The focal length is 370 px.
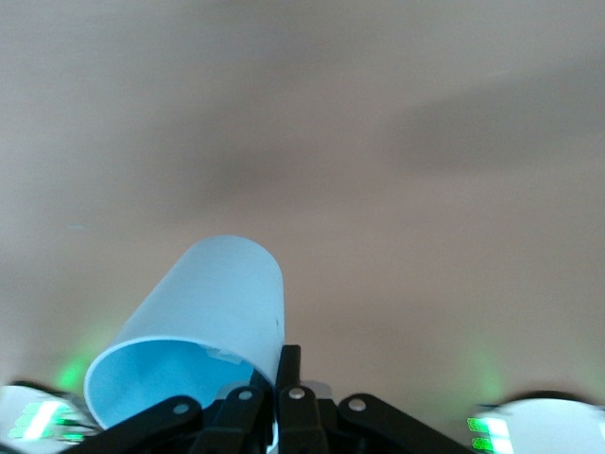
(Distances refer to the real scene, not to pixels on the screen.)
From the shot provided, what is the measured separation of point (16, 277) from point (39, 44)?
0.378 metres

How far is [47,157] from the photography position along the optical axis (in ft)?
1.234

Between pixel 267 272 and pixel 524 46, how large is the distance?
0.237 m

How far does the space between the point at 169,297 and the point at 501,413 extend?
59.1cm

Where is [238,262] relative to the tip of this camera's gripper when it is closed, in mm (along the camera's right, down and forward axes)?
(-21, -44, 10)

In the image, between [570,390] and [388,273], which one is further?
[570,390]

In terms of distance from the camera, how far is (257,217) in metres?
0.391

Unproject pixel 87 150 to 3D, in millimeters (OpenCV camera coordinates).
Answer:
(-219, -78, 365)

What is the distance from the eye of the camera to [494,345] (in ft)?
1.566

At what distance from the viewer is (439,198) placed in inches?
13.49

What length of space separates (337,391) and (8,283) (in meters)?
0.541

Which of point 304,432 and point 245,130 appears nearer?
point 304,432

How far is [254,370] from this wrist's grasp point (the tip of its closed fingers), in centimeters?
3.1

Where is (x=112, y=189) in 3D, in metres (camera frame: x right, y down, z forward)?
(-0.208, -0.042, 0.394)

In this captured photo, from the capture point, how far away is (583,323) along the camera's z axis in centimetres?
42.5

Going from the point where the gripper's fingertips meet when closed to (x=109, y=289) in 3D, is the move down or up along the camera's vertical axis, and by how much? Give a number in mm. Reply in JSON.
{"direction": "down", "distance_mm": 27}

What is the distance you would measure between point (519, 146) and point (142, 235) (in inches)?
15.85

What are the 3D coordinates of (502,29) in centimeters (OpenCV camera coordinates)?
(13.5, -13.6, 24.7)

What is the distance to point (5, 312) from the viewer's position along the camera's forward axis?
0.603 meters

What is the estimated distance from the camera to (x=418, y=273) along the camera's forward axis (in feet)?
1.350

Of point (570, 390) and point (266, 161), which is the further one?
point (570, 390)

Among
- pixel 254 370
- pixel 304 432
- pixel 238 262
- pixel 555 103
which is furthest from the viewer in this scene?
pixel 555 103

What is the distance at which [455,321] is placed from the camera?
0.456m

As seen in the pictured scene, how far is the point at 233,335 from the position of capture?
0.133 meters

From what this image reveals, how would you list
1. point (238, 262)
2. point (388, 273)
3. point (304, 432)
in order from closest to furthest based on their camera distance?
1. point (304, 432)
2. point (238, 262)
3. point (388, 273)

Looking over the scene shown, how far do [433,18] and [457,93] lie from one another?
0.189 ft

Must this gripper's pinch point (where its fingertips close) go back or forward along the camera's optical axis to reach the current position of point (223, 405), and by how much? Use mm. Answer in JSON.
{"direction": "back", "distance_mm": 52}
